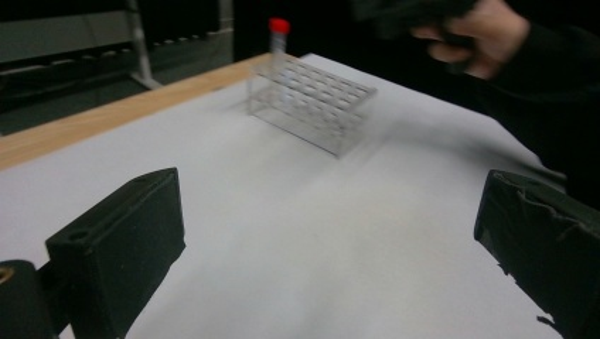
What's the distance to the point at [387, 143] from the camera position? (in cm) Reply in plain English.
It's about 43.5 centimetres away.
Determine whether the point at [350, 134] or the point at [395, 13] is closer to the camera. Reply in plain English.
The point at [395, 13] is closer to the camera.
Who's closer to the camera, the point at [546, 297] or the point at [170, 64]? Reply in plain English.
The point at [546, 297], it seems.
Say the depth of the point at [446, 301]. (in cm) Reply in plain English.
I'd estimate 25.5 centimetres.
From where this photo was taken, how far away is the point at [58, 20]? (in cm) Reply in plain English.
Its depth is about 135.6 centimetres.
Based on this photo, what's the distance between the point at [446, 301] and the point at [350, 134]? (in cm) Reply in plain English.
About 24.9 centimetres apart.
